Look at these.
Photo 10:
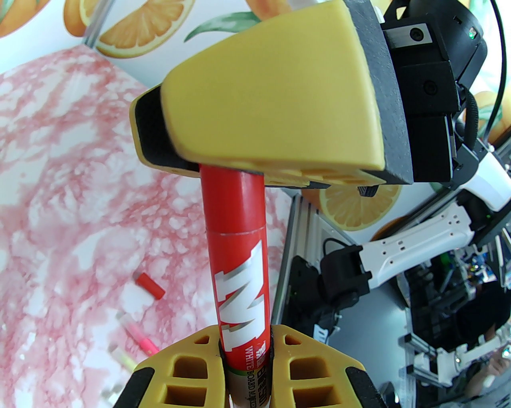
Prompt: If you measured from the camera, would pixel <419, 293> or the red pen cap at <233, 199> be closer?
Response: The red pen cap at <233, 199>.

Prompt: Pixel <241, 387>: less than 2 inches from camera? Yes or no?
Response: No.

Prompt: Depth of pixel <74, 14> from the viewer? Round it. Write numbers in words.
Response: Fifteen inches.

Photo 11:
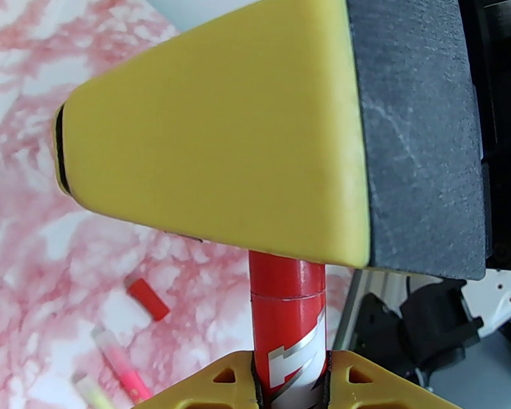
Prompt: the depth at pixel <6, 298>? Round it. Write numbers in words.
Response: Eleven inches.

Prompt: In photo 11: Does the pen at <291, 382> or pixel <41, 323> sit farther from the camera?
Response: Pixel <41, 323>.

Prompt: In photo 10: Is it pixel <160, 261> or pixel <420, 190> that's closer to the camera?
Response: Pixel <160, 261>.

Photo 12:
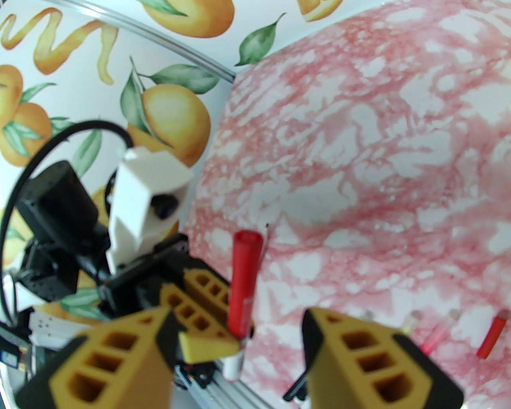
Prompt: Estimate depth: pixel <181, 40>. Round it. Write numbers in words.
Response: Twenty-eight inches.

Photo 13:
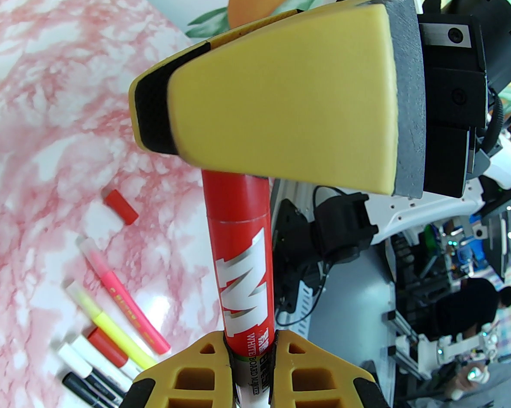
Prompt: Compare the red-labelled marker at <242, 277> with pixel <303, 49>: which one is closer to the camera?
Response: Pixel <303, 49>.

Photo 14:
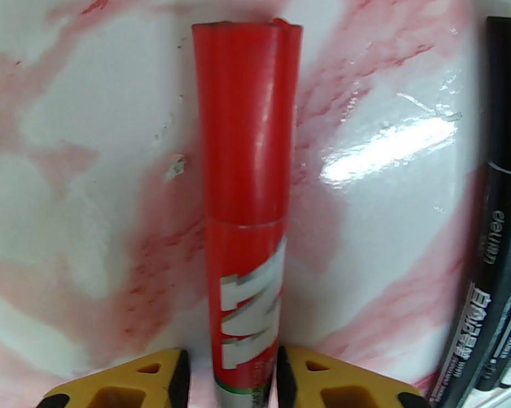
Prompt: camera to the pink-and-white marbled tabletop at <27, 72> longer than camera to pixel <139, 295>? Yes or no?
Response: No.

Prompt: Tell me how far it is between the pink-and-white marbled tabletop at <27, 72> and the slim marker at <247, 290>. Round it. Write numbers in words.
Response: Two inches.

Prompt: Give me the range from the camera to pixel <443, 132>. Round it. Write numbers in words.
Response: Three inches.

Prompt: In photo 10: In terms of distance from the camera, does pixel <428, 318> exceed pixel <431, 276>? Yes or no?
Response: No.

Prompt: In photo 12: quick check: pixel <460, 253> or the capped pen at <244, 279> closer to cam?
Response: The capped pen at <244, 279>.

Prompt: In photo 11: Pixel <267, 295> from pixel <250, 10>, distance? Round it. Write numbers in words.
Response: Two inches.

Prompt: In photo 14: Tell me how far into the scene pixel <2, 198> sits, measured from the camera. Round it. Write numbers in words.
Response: Three inches.

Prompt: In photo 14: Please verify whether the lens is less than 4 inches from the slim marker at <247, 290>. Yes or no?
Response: Yes.

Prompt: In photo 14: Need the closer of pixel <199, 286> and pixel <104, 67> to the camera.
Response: Pixel <104, 67>.

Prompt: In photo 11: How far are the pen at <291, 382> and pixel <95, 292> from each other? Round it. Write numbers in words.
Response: Eleven inches.

